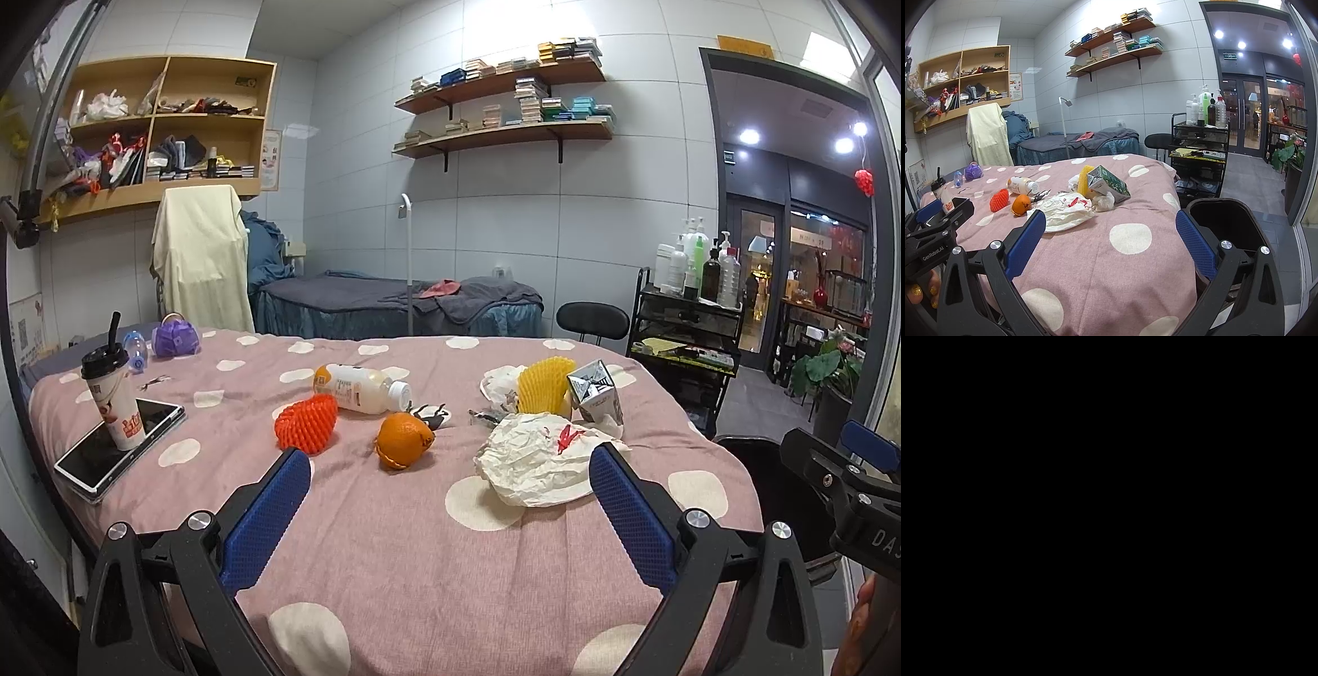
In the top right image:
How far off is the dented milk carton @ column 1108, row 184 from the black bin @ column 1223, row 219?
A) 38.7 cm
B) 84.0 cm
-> A) 38.7 cm
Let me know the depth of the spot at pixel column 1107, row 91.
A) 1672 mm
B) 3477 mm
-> A) 1672 mm
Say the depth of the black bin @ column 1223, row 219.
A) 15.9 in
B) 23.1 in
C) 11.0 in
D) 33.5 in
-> A) 15.9 in
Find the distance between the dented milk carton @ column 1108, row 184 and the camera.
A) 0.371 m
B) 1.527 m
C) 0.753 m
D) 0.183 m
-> A) 0.371 m
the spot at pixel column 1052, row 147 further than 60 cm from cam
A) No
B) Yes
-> B) Yes
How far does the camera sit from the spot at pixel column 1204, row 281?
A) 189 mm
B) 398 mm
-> A) 189 mm
